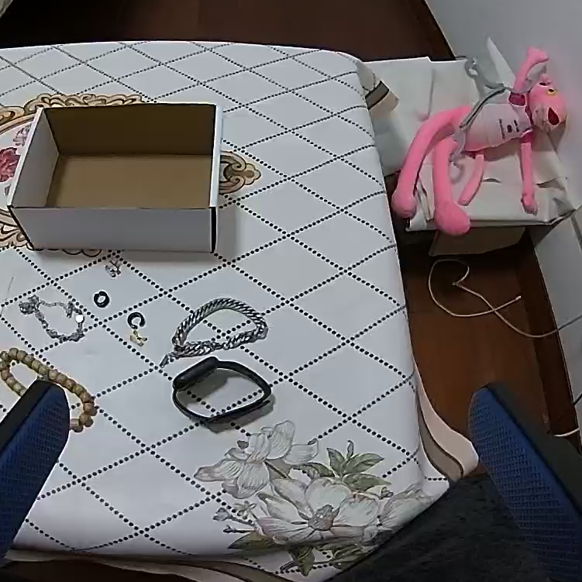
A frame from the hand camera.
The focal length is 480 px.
Input: If a robot told to pick up whichever of the pink plush toy located at (533, 108) or the black smartwatch located at (201, 370) is on the left grabbed the wrong one, which did it grab?
Output: The pink plush toy.
Input: In a mirrored, selfie-style preview of this shot, which way from the pink plush toy located at (533, 108) is the black smartwatch located at (201, 370): left or right?
Output: Right.
Input: If y grows downward from the top of the photo, does the black smartwatch located at (201, 370) have a bigger y than the pink plush toy located at (533, 108)?
Output: Yes.
